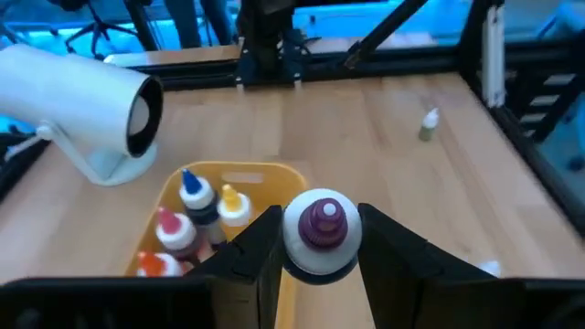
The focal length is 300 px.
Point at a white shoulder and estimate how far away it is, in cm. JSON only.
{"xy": [294, 259], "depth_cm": 9.1}
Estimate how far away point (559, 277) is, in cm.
30.0
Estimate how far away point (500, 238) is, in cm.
32.1
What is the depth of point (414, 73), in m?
0.55
